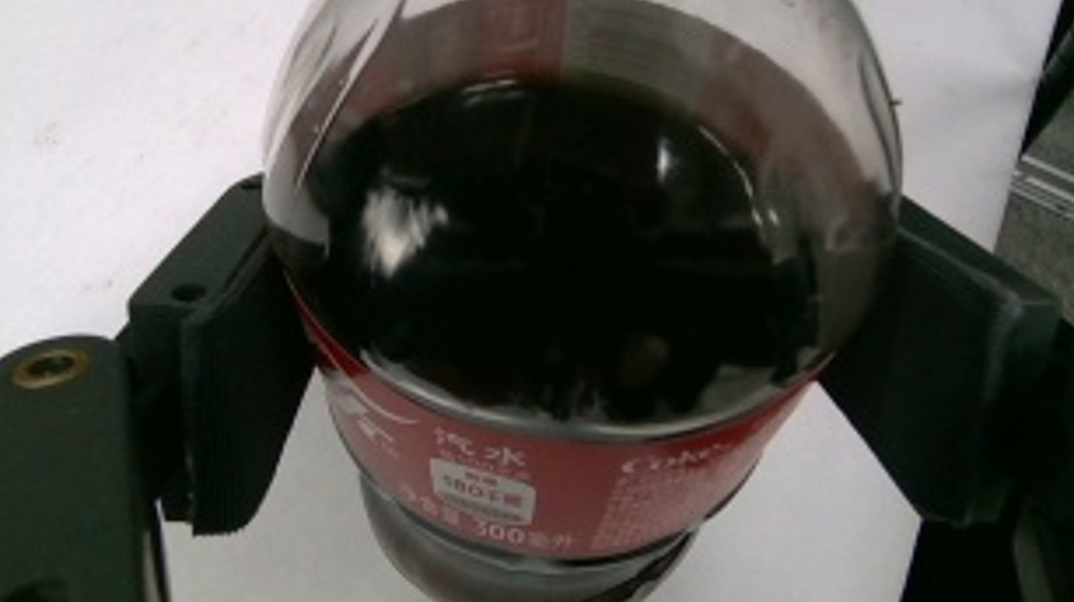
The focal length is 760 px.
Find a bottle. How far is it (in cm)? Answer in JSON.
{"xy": [578, 183], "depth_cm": 6.6}
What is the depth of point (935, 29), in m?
0.300
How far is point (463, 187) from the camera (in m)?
0.067
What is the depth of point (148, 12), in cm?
28.5
